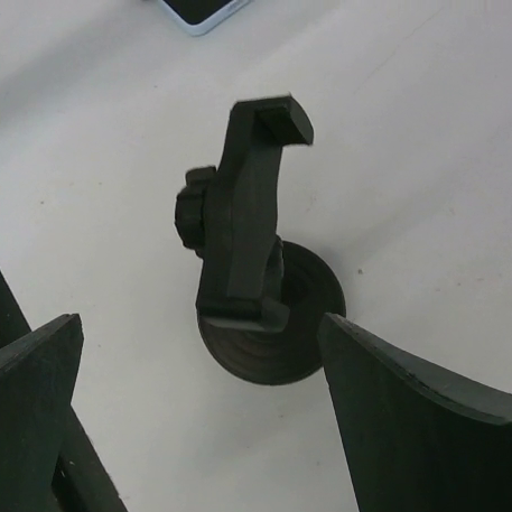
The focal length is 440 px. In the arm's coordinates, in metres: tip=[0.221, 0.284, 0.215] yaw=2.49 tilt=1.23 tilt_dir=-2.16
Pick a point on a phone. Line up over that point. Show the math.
Phone: at (196, 16)
Spot straight below the gripper: (199, 321)
Gap right in the picture ≈ -0.033 m
Gap up in the picture ≈ 0.346 m
Picture right, in the arm's axes = (cos(yaw), sin(yaw)) = (cos(2.49), sin(2.49)) = (-0.795, 0.606)
Picture up, in the arm's axes = (-sin(yaw), cos(yaw)) = (-0.606, -0.795)
Move = gap right × picture right + gap up × picture up = -0.033 × (-0.795, 0.606) + 0.346 × (-0.606, -0.795) = (-0.183, -0.295) m
Goal = tip + move = (0.221, 0.284) + (-0.183, -0.295) = (0.038, -0.011) m
Distance to move = √((-0.183)² + (-0.295)²) = 0.347 m
Lined up already (within 0.02 m)? 0.347 ≥ 0.02, so no
